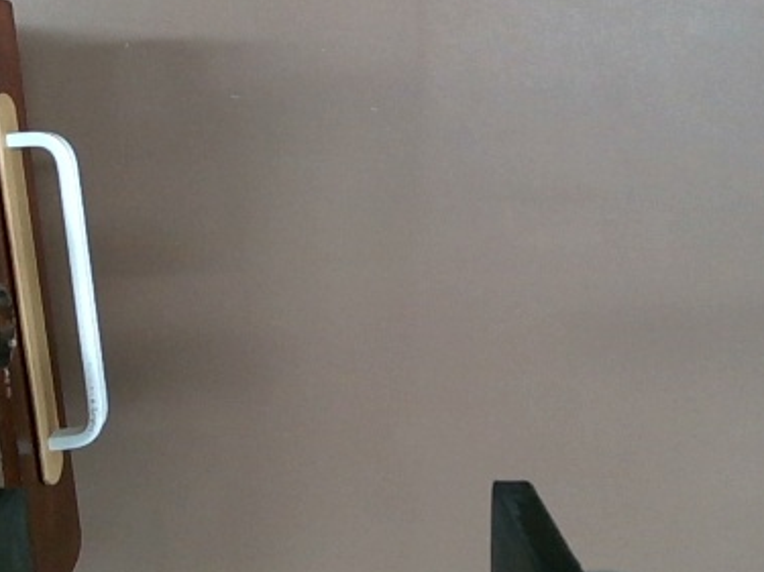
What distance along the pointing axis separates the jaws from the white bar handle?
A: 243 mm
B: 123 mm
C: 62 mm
A
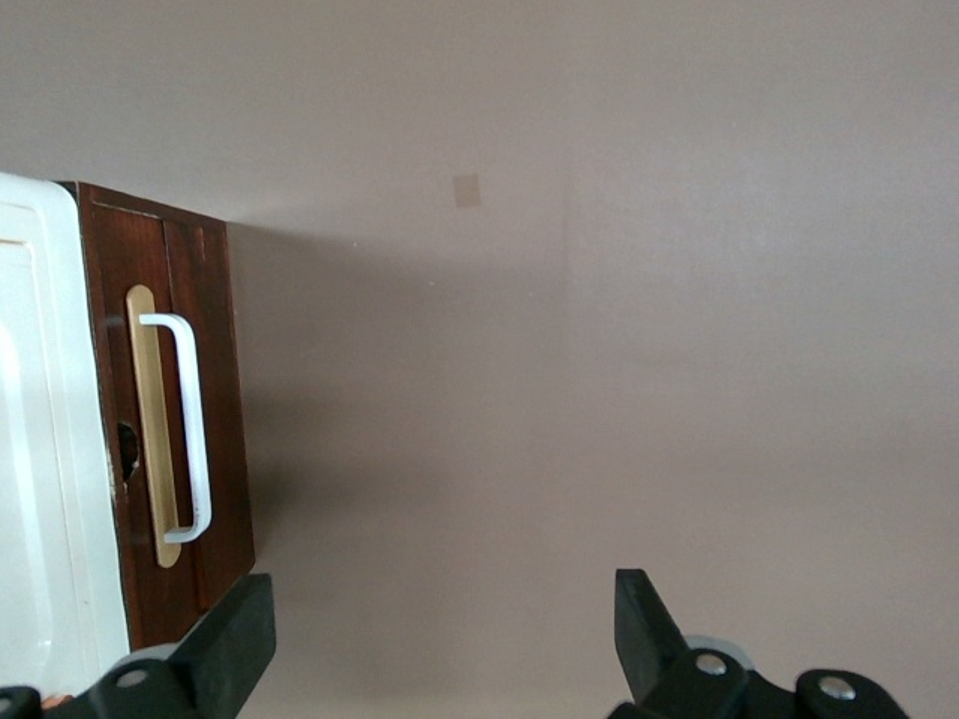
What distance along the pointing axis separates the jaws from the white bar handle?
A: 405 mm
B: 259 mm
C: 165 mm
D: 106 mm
B
